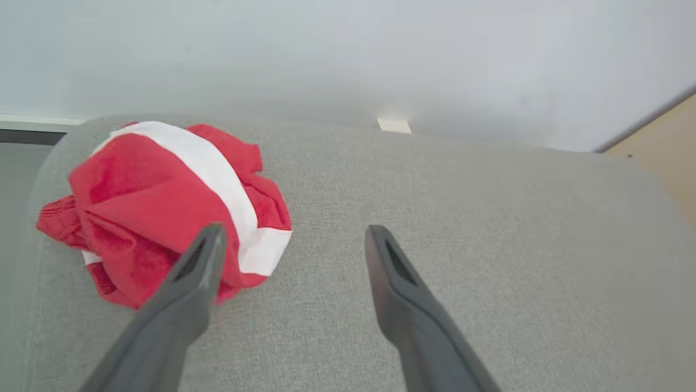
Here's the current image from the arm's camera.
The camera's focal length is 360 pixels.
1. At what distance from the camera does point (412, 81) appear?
It's roughly 642 millimeters from the lens.
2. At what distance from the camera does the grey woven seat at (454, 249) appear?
It's roughly 357 millimeters from the lens.
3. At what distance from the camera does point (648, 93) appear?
It's roughly 778 millimeters from the lens.
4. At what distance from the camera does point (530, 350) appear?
It's roughly 321 millimeters from the lens.
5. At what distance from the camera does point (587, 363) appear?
It's roughly 337 millimeters from the lens.
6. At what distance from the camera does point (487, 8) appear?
It's roughly 546 millimeters from the lens.
